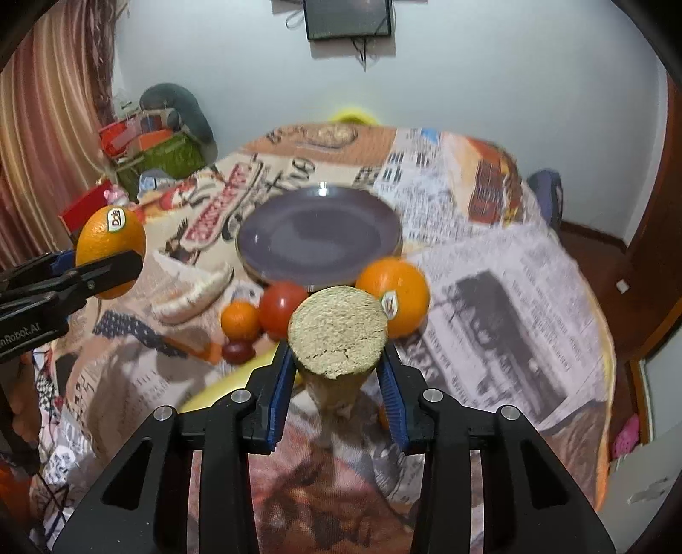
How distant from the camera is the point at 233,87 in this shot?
1105 millimetres

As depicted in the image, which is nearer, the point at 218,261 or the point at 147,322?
the point at 147,322

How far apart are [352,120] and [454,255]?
1.166 m

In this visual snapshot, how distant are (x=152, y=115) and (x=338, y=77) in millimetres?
1078

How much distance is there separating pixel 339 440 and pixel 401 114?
1.360m

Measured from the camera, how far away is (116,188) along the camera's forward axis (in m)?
0.700

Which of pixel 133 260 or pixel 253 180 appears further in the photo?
pixel 253 180

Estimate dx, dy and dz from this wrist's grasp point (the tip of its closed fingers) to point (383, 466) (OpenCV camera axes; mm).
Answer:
(34, 92, 21)

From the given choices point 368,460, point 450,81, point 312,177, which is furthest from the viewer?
point 450,81

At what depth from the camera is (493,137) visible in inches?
39.78

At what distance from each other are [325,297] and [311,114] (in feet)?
4.581

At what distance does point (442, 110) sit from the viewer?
100.5 centimetres

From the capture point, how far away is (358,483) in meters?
0.141

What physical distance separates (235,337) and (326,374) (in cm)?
14.3

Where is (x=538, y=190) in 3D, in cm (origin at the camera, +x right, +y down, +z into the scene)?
(101.6, -45.8, 95.5)

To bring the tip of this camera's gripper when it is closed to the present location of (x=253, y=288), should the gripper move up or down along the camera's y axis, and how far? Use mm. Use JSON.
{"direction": "up", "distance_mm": 31}

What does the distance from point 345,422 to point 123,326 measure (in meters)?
0.256

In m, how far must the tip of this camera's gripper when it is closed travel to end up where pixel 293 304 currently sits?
0.084

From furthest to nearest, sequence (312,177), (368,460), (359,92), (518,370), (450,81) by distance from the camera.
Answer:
(359,92)
(450,81)
(312,177)
(518,370)
(368,460)

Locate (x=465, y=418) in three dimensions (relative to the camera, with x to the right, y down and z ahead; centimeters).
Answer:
(4.0, 4.1, 6.4)

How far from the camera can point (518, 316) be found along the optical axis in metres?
0.219

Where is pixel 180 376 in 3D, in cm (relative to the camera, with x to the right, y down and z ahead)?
(-13.4, 8.2, 19.4)

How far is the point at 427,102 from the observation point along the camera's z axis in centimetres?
99.8

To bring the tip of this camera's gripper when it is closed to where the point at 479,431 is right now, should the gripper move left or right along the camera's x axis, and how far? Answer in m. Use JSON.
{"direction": "right", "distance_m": 0.043}

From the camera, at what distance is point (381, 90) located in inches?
39.99

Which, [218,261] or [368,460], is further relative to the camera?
[218,261]

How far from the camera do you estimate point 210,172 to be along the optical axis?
442 millimetres
